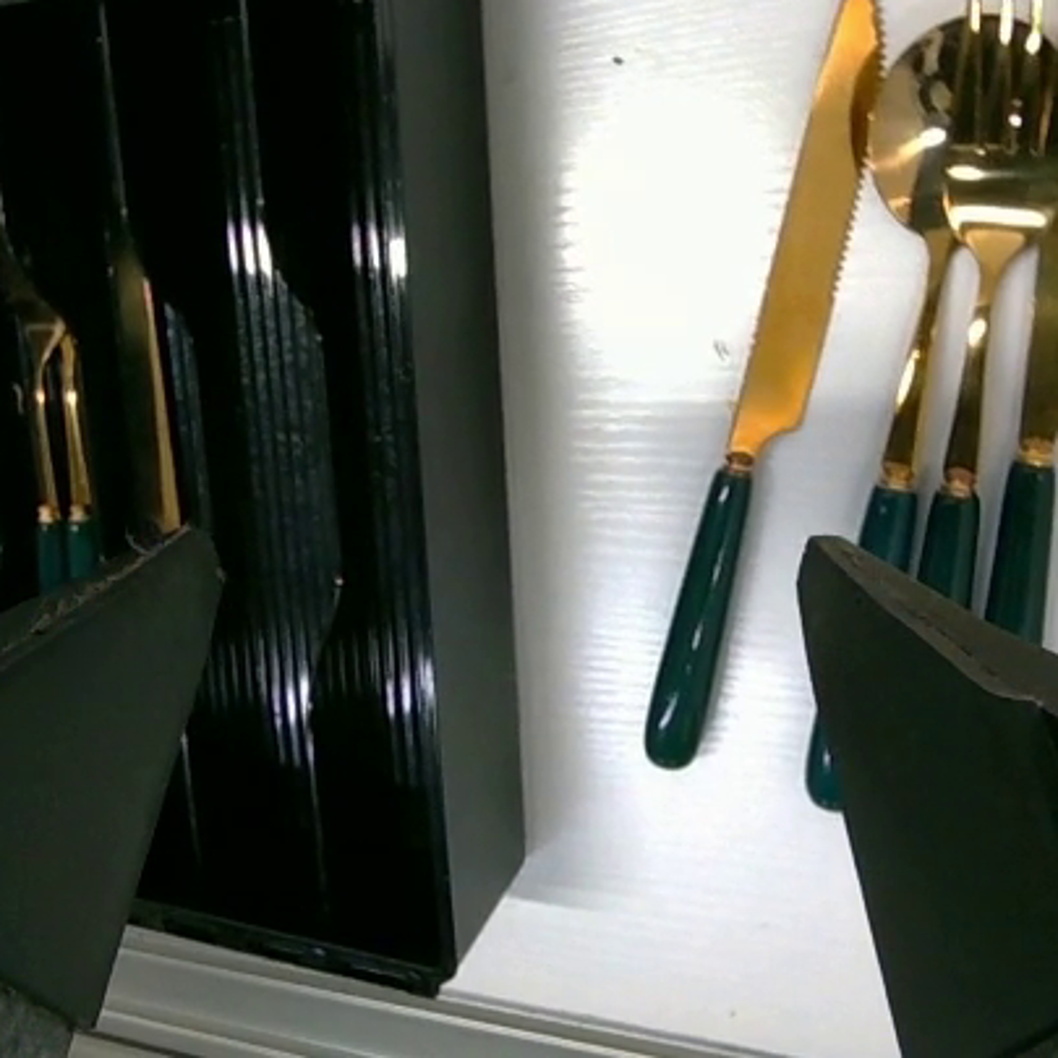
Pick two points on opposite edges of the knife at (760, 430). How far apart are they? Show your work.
Actual size ≈ 18.9 cm
Endpoints: (670, 766), (876, 4)
Apparent size = √((876 − 670)² + (766 − 4)²) = 789 px
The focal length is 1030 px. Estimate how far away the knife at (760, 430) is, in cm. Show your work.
Depth = focal length × actual size ÷ apparent size = 1030 × 18.9 ÷ 789 = 24.7 cm
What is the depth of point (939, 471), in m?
0.23
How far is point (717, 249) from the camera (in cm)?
24.7
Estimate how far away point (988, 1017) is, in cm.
8.7
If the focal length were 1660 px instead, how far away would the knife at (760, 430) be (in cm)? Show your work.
Depth = focal length × actual size ÷ apparent size = 1660 × 18.9 ÷ 789 = 39.8 cm
